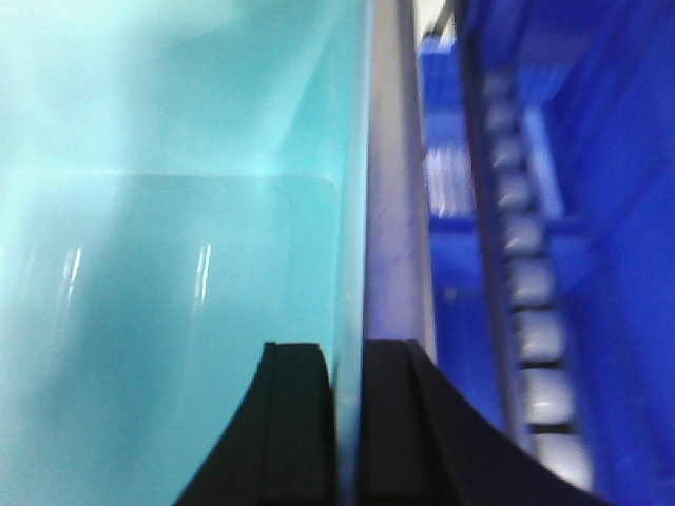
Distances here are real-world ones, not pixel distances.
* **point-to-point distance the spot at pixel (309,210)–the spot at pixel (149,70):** 9 cm.
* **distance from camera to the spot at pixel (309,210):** 26 cm.
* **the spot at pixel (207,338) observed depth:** 22 cm.
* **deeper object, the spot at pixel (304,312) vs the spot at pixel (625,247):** The spot at pixel (625,247).
